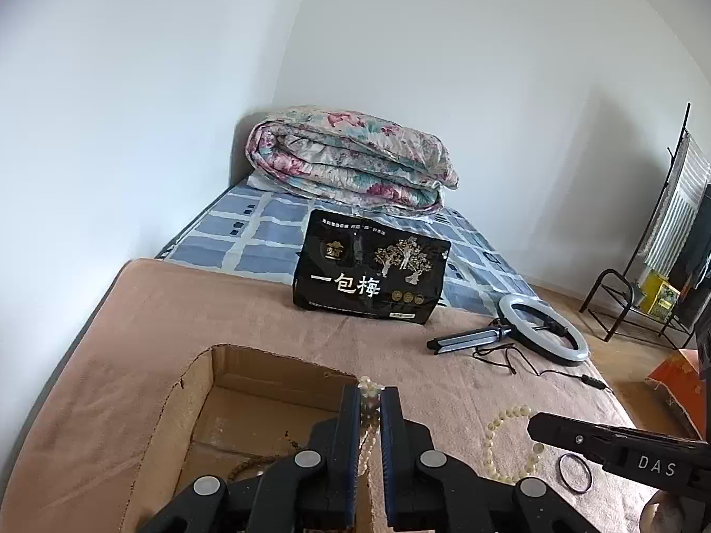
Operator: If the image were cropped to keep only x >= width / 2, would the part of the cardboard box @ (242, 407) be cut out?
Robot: yes
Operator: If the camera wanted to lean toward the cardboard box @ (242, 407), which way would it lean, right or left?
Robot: left
